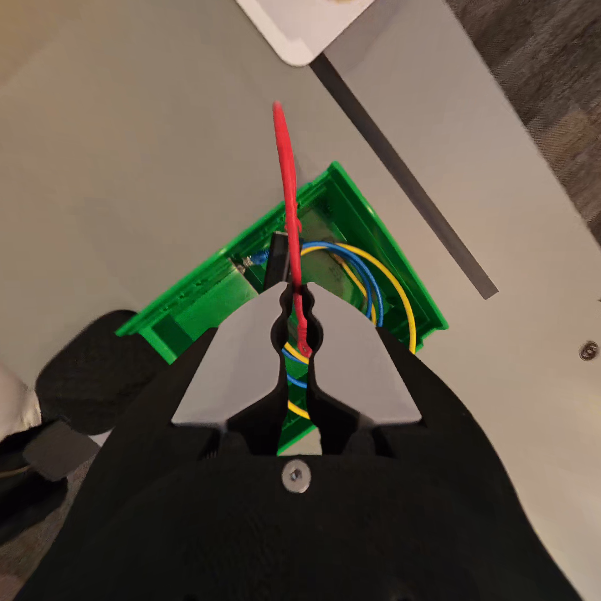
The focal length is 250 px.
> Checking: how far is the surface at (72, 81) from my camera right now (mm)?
About 304 mm
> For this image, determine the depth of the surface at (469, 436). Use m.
About 0.061 m
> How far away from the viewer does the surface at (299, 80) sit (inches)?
About 12.6 in
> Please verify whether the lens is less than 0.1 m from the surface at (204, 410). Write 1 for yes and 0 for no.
1
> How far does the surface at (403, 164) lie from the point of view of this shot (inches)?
About 13.5 in
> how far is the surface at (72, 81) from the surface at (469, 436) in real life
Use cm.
About 49.8 cm
